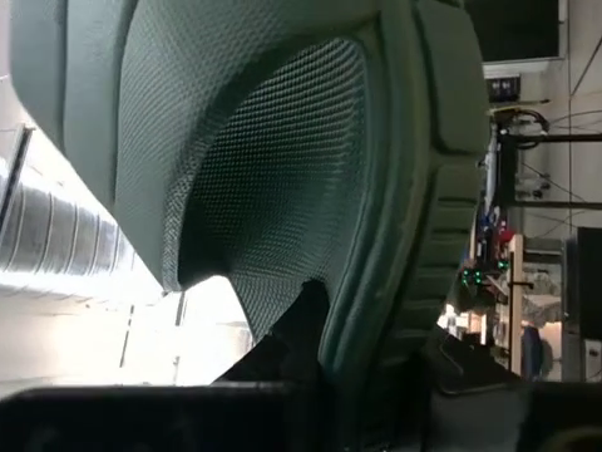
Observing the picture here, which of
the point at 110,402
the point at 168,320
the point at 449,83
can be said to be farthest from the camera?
the point at 168,320

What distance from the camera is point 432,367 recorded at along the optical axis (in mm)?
63

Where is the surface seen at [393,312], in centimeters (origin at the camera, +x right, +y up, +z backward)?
(1.6, -1.5, -6.9)

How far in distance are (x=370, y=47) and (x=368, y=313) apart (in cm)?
4.3

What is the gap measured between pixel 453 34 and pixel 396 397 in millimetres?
63

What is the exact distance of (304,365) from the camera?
0.208 ft

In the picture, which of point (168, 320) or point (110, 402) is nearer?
point (110, 402)

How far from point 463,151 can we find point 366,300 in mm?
29

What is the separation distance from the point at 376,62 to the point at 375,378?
0.174ft

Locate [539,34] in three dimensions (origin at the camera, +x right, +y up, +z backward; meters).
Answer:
(2.486, 1.990, -4.162)

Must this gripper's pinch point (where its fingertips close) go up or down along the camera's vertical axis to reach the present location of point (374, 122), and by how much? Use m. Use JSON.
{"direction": "up", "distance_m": 0.037}

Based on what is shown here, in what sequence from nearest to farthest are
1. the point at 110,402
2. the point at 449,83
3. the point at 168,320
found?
the point at 110,402, the point at 449,83, the point at 168,320

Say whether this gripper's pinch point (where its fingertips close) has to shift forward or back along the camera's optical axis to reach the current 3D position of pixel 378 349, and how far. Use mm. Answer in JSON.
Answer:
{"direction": "back", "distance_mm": 40}

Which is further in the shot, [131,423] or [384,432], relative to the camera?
[384,432]

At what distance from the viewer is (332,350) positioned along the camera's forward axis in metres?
0.071

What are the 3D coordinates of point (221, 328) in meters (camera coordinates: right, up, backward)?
(-0.646, -0.831, -3.302)

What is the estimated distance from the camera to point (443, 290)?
6.9cm

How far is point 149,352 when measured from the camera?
3201mm

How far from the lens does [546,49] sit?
13.543 feet

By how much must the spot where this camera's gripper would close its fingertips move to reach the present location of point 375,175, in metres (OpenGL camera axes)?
(0.000, 0.028, 0.044)

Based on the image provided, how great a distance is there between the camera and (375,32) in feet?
0.207

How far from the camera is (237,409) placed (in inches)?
1.37

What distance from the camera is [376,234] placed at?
0.066 meters

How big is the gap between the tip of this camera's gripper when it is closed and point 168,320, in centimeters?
337.0

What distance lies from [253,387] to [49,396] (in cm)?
1.8

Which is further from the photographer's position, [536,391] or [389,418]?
[389,418]
